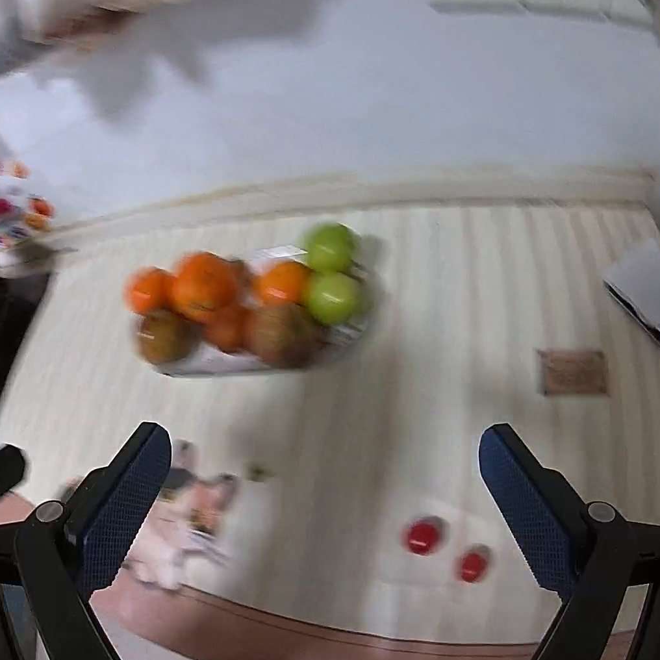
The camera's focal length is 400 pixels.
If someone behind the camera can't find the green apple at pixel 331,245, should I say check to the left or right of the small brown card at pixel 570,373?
left

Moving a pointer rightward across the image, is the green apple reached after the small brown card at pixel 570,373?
no

